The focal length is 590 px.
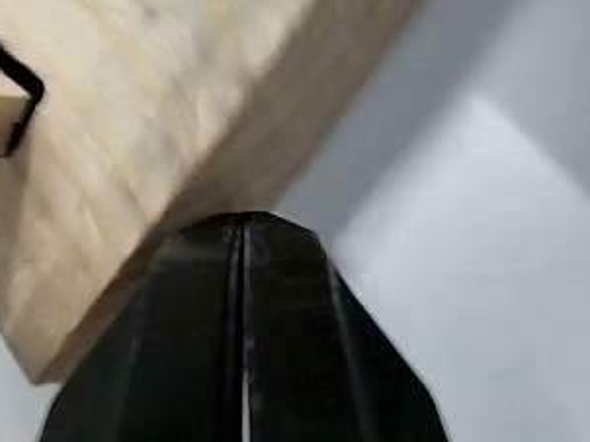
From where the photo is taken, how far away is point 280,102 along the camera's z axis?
0.09 metres

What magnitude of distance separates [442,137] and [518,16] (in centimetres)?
2.1

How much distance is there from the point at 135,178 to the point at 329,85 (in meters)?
0.03

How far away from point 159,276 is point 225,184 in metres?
0.02

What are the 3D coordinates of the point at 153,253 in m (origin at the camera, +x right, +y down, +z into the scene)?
(-0.021, 0.005, 0.086)

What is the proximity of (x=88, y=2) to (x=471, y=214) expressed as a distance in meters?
0.07

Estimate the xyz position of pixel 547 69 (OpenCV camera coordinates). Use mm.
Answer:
(36, -22, 88)

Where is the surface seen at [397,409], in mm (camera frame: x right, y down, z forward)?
(10, 19, 62)

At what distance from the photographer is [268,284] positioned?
73 mm

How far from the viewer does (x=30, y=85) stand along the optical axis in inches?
3.70

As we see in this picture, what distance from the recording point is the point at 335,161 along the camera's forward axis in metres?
0.10

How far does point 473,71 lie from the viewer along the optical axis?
91mm

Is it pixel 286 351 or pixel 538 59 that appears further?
pixel 538 59

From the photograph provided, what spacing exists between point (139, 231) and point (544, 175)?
0.06 metres

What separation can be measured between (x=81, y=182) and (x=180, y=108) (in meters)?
0.02

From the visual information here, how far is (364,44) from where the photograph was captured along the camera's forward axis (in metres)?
0.09

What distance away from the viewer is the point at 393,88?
0.10m

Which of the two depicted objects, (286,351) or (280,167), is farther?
(280,167)

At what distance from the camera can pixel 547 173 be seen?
86 mm

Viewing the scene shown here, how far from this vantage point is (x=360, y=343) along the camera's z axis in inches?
2.67
